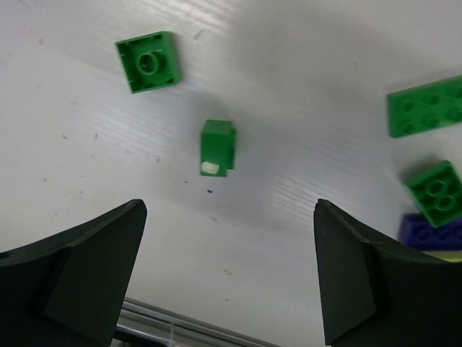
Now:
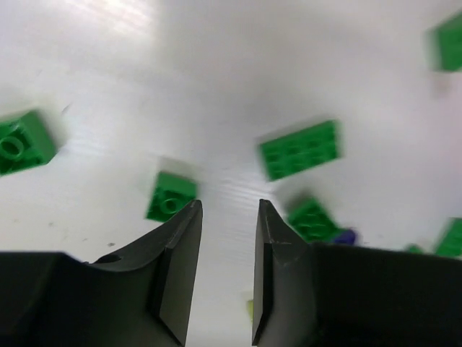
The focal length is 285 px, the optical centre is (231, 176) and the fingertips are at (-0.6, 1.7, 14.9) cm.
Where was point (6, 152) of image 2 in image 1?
[142, 69]
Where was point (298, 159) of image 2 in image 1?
[435, 111]
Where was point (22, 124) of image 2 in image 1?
[161, 40]
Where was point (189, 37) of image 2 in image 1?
out of view
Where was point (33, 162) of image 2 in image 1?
[163, 81]
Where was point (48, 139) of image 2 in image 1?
[177, 64]
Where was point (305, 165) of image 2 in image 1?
[441, 120]
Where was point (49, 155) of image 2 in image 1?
[178, 77]
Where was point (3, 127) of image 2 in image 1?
[144, 39]
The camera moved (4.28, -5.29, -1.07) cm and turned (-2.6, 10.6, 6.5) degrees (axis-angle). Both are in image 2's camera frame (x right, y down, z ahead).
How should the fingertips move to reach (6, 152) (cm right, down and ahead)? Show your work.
Match in image 1: (142, 69)
Lens distortion: small
With the camera's turn undone = (142, 69) rotated by (2.6, -10.6, -6.5) degrees = (63, 59)
Disparity in y = 59 - 152 = -93 px
Pixels from centre = 59 - 176 = -117 px
Depth = (focal length · move down - pixels from centre · move ahead) / disparity = (285 · (-5.29) - (-117) · (-1.07)) / (-93) = (-1507.65 - 125.19) / (-93) = -1632.84 / (-93) = 17.6 cm
Right of the camera ≈ -14.1 cm
Down from the camera ≈ -1.5 cm
Offset = (right, down, depth) - fingertips = (-14.1, -1.5, 17.6) - (-0.6, 1.7, 14.9) = (-13.5, -3.2, 2.7) cm
If I closed now, would that point be between the fingertips? no
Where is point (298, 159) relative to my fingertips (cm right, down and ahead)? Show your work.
Match in image 1: (435, 111)
Lens distortion: small
With the camera's turn undone = (435, 111) rotated by (2.6, -10.6, -6.5) degrees = (358, 87)
Disparity in y = 87 - 159 = -72 px
Pixels from centre = 87 - 176 = -89 px
Depth = (focal length · move down - pixels from centre · move ahead) / disparity = (285 · (-5.29) - (-89) · (-1.07)) / (-72) = (-1507.65 - 95.23) / (-72) = -1602.88 / (-72) = 22.3 cm
Right of the camera = (x - centre x) · depth / focal length = (298 - 231) · 22.3 / 285 = 5.2 cm
Down from the camera = (y - centre y) · depth / focal length = (159 - 176) · 22.3 / 285 = -1.3 cm
Offset = (right, down, depth) - fingertips = (5.2, -1.3, 22.3) - (-0.6, 1.7, 14.9) = (5.8, -3.0, 7.4) cm
If I closed now, would that point be between the fingertips? no
